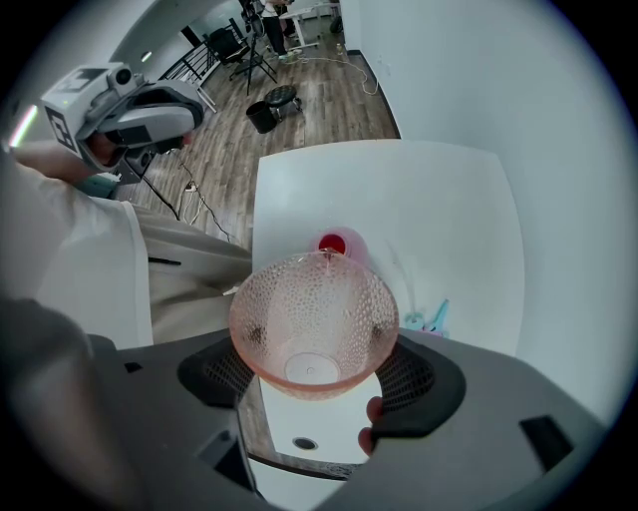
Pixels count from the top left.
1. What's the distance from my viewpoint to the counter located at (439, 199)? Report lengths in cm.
23.2 cm
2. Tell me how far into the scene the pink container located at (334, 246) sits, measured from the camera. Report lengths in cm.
12.0 cm
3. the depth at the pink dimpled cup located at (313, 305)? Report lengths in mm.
100 mm
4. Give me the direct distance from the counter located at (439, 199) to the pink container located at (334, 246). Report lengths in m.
0.262 m
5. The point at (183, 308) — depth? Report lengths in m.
0.248 m
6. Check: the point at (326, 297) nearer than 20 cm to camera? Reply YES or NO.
YES
